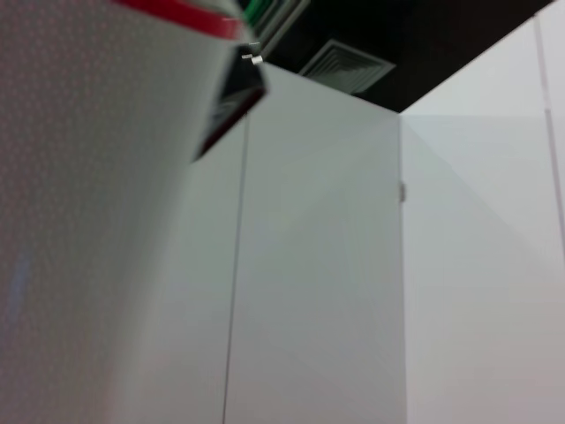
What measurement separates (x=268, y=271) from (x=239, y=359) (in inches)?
6.25

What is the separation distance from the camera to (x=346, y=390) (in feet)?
3.140

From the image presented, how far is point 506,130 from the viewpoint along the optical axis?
1010 mm

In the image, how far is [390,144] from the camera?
1159 mm

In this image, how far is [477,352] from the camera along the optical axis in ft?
3.060

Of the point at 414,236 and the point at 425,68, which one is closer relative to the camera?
the point at 414,236

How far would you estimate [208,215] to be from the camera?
937mm

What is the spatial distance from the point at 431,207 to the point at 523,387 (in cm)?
41.1

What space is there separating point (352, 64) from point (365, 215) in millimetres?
1205

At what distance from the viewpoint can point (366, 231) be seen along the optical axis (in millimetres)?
1069

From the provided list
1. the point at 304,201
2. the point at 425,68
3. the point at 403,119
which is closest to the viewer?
the point at 304,201

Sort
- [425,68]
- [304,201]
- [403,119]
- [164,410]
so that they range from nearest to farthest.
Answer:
[164,410]
[304,201]
[403,119]
[425,68]

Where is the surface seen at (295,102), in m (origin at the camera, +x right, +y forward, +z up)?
(0.014, 1.081, 0.223)

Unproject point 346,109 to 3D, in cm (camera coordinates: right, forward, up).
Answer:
(12.3, 113.2, 21.9)

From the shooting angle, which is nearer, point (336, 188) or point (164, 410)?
point (164, 410)

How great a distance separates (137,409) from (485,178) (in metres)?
0.733

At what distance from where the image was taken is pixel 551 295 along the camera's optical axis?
0.842m

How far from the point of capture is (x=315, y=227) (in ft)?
3.351

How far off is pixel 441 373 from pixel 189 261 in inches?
19.81

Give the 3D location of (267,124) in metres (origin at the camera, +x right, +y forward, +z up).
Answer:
(-0.042, 1.039, 0.174)

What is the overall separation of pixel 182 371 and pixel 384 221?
1.632 feet

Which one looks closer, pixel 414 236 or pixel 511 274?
pixel 511 274

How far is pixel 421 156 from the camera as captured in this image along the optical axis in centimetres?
119.9
